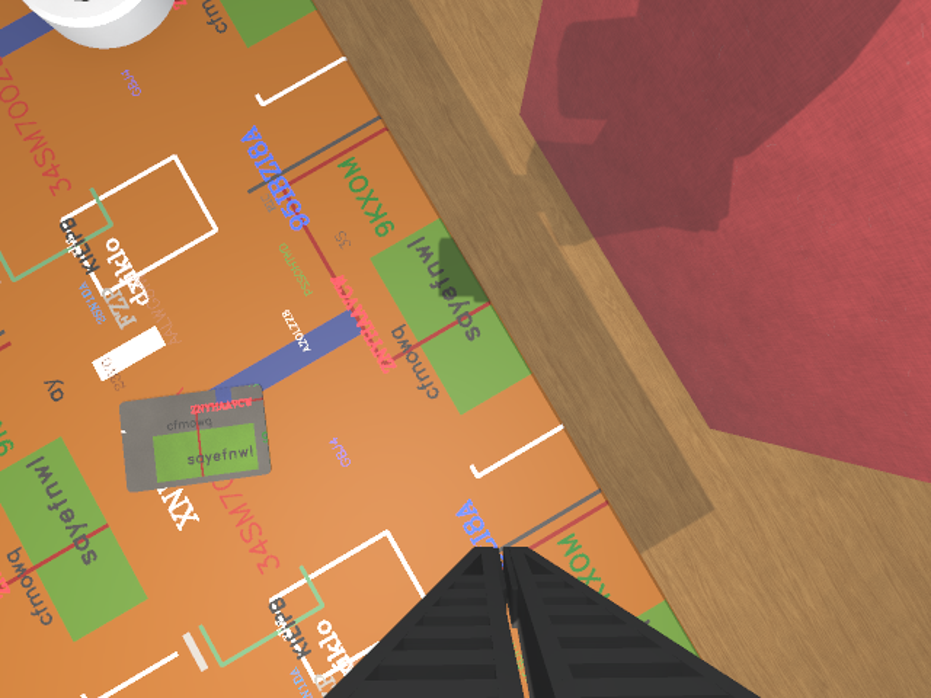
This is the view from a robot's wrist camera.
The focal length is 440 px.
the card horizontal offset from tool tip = left by 0.169 meters
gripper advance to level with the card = 0.150 meters
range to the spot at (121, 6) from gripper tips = 0.358 meters
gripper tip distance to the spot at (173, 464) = 0.235 meters
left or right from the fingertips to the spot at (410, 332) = left
